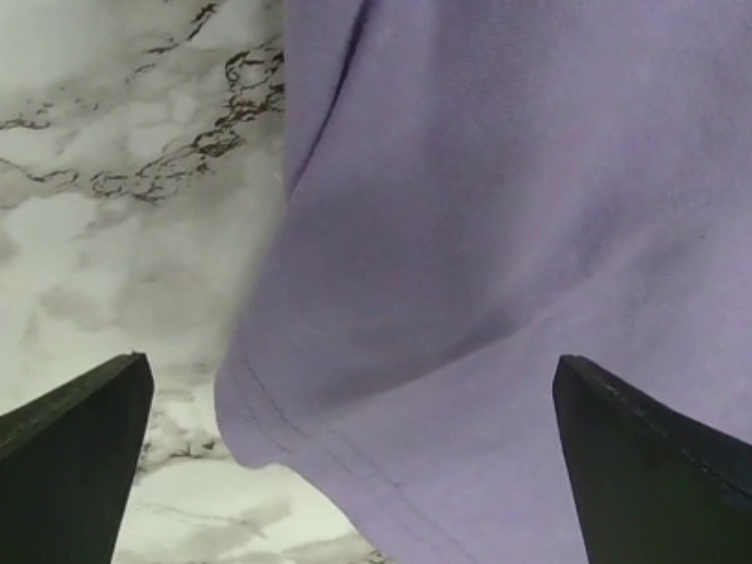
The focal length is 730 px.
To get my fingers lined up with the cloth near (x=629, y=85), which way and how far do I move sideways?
Right by 5.4 centimetres
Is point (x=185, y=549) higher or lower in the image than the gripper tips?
Lower
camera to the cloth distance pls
About 13.9 centimetres
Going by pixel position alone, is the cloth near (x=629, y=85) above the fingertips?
Yes
